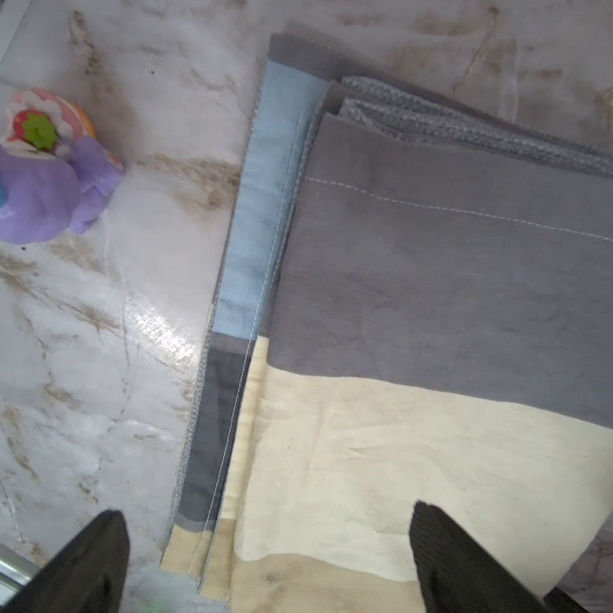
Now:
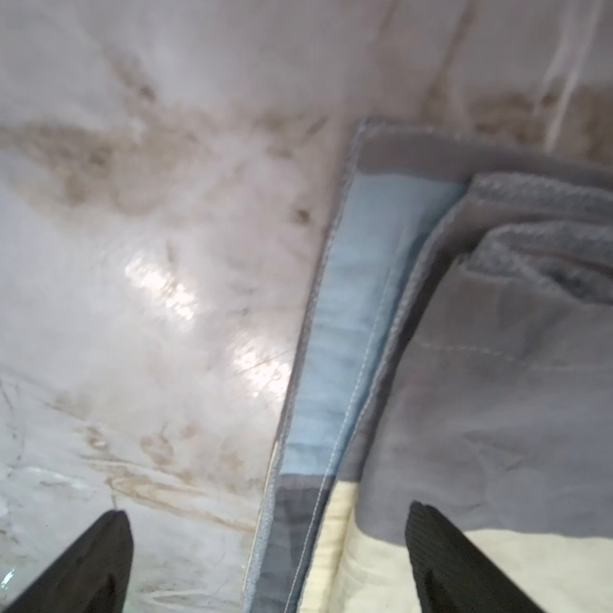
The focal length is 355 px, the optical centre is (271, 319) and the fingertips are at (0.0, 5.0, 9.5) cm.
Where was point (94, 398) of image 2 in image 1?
[194, 352]
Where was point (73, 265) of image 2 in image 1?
[202, 249]
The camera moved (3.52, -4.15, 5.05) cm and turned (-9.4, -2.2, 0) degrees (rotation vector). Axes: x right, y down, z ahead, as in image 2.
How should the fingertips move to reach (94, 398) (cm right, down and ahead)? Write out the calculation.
In image 1: (194, 352)
Lens distortion: small
With the camera's turn undone = (194, 352) rotated by (9.4, 2.2, 0) degrees = (208, 294)
Disparity in x = 208 - 94 = 114 px
Pixels from centre = 208 - 271 = -63 px
Depth = (focal length · move right - pixels from centre · move ahead) / disparity = (355 · 3.52 - (-63) · 5.05) / 114 = (1249.6 - (-318.15)) / 114 = 1567.75 / 114 = 13.8 cm
Right of the camera ≈ -6.9 cm
Down from the camera ≈ 2.8 cm
From the fingertips = (right, down, depth) - fingertips = (-6.9, 2.8, 13.8) - (0.0, 5.0, 9.5) = (-6.9, -2.2, 4.3) cm
Would the fingertips close on that exact spot? no
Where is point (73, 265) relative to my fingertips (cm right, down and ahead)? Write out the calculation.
In image 1: (202, 249)
Lens distortion: small
With the camera's turn undone = (202, 249) rotated by (9.4, 2.2, 0) degrees = (213, 187)
Disparity in x = 213 - 73 = 140 px
Pixels from centre = 213 - 271 = -58 px
Depth = (focal length · move right - pixels from centre · move ahead) / disparity = (355 · 3.52 - (-58) · 5.05) / 140 = (1249.6 - (-292.9)) / 140 = 1542.5 / 140 = 11.0 cm
Right of the camera = (x - centre x) · depth / focal length = (73 - 271) · 11.0 / 355 = -6.1 cm
Down from the camera = (y - centre y) · depth / focal length = (265 - 319) · 11.0 / 355 = -1.7 cm
From the fingertips = (right, down, depth) - fingertips = (-6.1, -1.7, 11.0) - (0.0, 5.0, 9.5) = (-6.1, -6.7, 1.5) cm
Would the fingertips close on that exact spot? no
